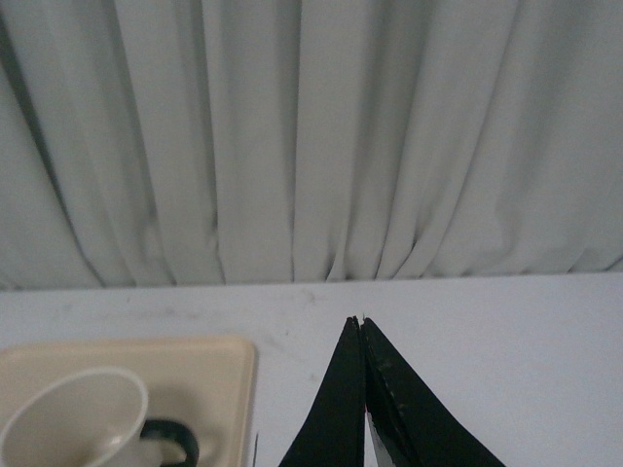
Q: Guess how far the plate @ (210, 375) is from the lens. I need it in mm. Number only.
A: 427
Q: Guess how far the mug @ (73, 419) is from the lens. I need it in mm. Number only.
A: 319
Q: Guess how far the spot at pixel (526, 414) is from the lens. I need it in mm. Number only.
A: 384
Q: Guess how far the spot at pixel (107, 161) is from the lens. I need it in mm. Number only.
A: 435
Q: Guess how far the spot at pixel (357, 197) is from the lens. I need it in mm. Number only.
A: 490
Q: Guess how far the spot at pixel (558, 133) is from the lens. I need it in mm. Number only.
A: 453
